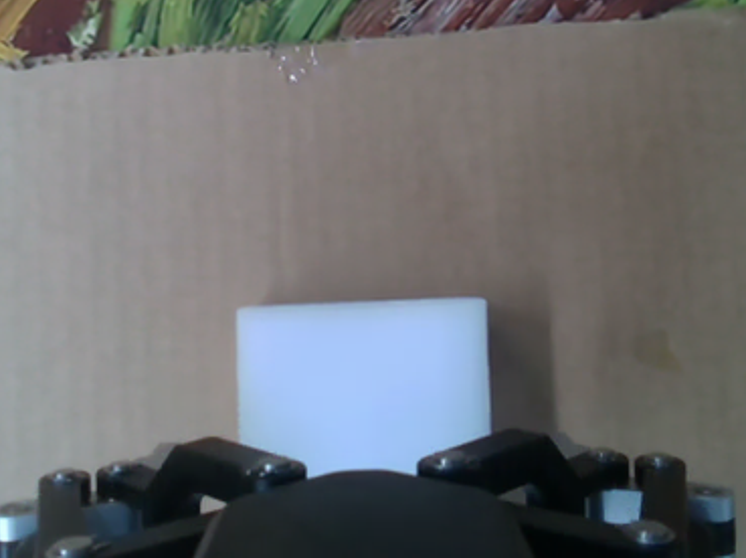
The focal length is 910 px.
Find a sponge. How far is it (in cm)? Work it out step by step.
Position in the image: (362, 366)
Edge pixels: (236, 390), (487, 383)
Span in pixels = sqrt((487 - 236)**2 + (390 - 383)**2) = 251 px
Physical span ~ 6.7 cm
Distance from the camera = focal length * physical span / span in pixels = 910 * 6.7 / 251 = 24.3 cm
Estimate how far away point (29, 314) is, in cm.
28.0
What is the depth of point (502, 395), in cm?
27.6
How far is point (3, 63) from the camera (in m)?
0.29
